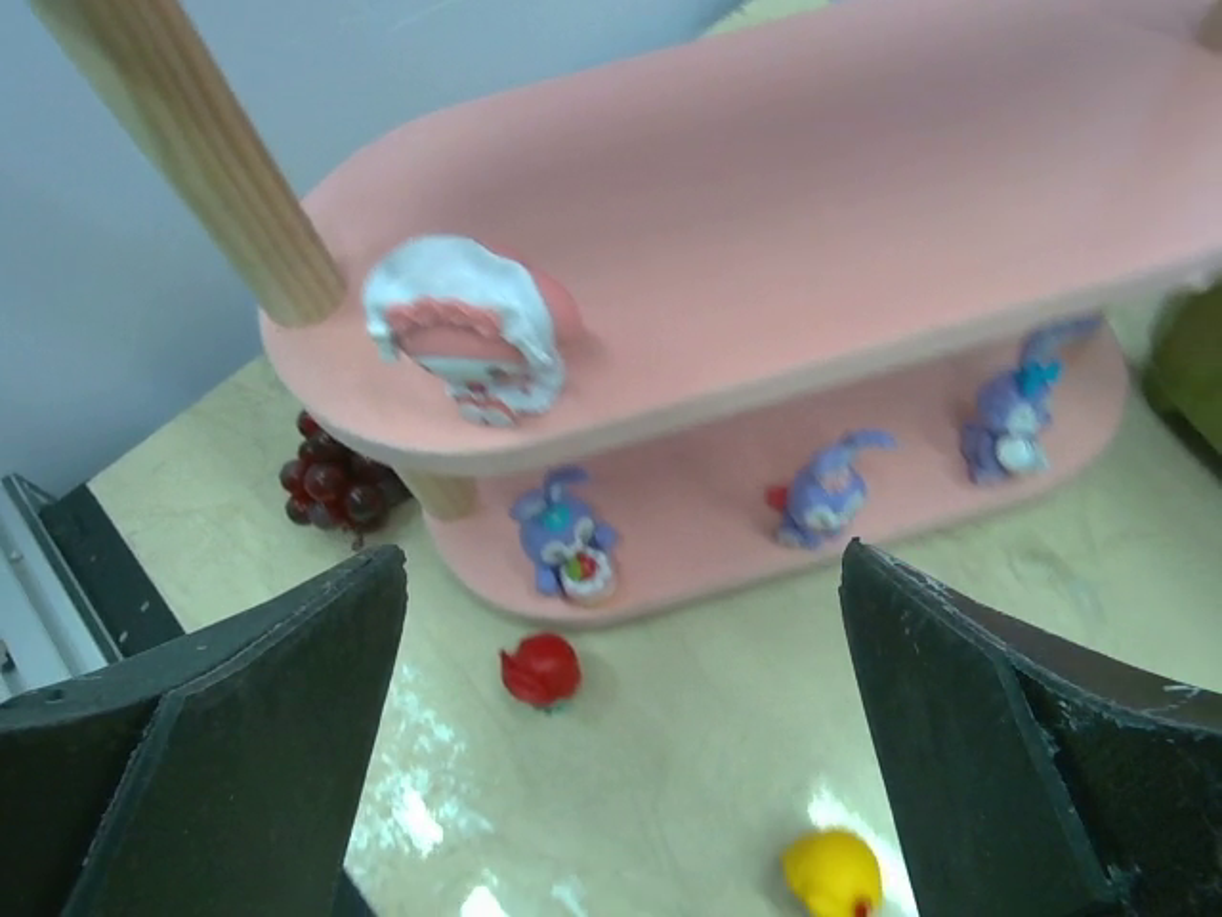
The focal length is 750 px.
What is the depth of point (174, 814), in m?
0.074
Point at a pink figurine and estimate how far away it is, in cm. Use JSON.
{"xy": [478, 316], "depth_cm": 18.6}
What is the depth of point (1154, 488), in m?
0.398
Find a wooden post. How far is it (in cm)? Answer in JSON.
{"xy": [142, 56], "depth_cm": 18.1}
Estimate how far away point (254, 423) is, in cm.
49.4
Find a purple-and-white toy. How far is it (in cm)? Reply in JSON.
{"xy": [816, 507], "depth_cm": 33.5}
